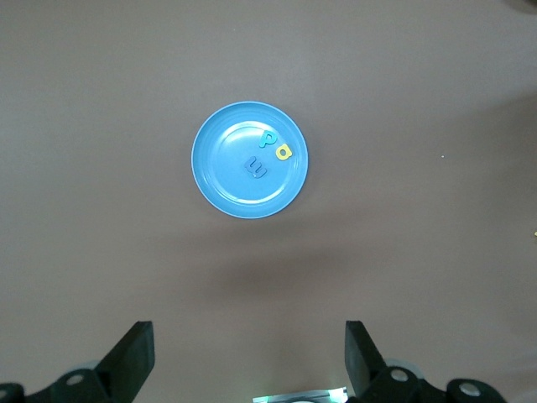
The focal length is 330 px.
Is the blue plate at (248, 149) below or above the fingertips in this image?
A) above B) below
A) above
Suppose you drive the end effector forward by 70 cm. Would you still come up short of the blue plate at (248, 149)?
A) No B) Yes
A) No
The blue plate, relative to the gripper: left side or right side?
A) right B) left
B) left
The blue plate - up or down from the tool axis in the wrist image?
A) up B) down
A) up
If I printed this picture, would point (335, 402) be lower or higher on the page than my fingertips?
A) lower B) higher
A) lower
